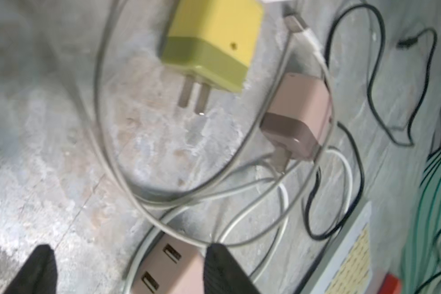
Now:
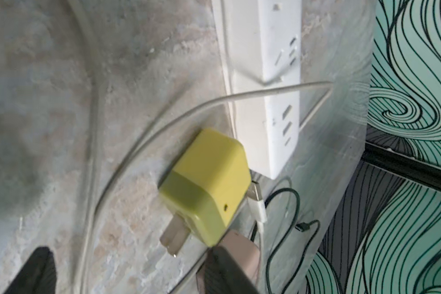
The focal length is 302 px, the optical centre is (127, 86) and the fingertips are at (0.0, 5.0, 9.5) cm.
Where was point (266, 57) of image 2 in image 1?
out of view
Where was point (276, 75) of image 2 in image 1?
out of view
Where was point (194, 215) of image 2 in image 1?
[195, 66]
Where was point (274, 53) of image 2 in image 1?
out of view
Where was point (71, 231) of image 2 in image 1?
[80, 125]
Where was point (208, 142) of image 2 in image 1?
out of view
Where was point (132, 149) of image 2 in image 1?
[105, 32]
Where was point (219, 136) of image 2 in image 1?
out of view
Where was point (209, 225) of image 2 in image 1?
[219, 70]
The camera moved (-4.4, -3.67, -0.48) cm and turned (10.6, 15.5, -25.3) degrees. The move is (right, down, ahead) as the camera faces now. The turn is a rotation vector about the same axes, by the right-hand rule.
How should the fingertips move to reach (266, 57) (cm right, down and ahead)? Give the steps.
In image 1: out of view, so can't triangulate
Depth: about 15.1 cm
Right of the camera = (x - centre x) * depth / focal length = (266 - 127) * 15.1 / 302 = 7.0 cm
Down from the camera = (y - centre y) * depth / focal length = (57 - 86) * 15.1 / 302 = -1.4 cm
Offset = (right, down, depth) - fingertips = (7.0, -1.4, 15.1) - (0.0, 5.0, 9.5) = (7.0, -6.4, 5.6) cm
Would the fingertips close on that exact spot? no
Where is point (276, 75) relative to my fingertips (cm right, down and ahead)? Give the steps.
In image 1: out of view, so can't triangulate
Depth: about 16.5 cm
Right of the camera = (x - centre x) * depth / focal length = (276 - 127) * 16.5 / 302 = 8.1 cm
Down from the camera = (y - centre y) * depth / focal length = (75 - 86) * 16.5 / 302 = -0.6 cm
Offset = (right, down, depth) - fingertips = (8.1, -0.6, 16.5) - (0.0, 5.0, 9.5) = (8.1, -5.6, 7.0) cm
Would the fingertips close on that exact spot? no
